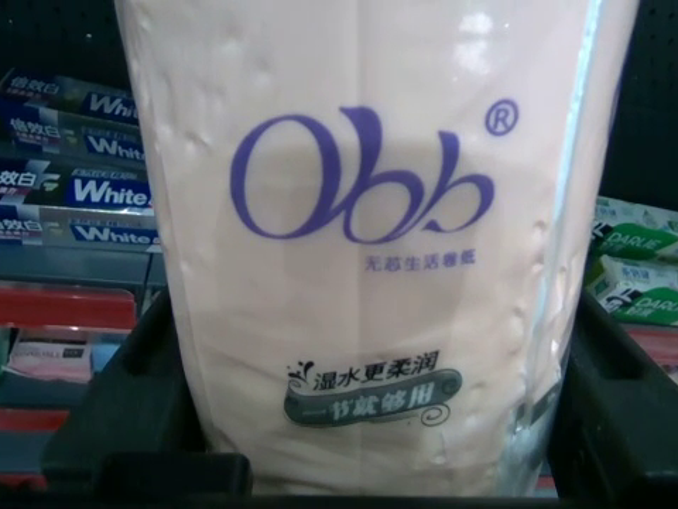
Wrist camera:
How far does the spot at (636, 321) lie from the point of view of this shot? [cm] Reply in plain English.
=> In camera coordinates, the spot at (636, 321) has a depth of 46.2 cm.
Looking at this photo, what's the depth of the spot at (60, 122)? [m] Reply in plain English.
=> The camera is separated from the spot at (60, 122) by 0.392 m.
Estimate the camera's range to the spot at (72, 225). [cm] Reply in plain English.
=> The camera is separated from the spot at (72, 225) by 35.5 cm.
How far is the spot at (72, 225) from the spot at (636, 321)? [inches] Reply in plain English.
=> As the crow flies, the spot at (72, 225) to the spot at (636, 321) is 20.3 in.
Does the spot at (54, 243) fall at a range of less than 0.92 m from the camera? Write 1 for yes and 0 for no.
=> 1
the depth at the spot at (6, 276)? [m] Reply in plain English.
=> The spot at (6, 276) has a depth from the camera of 0.358 m.
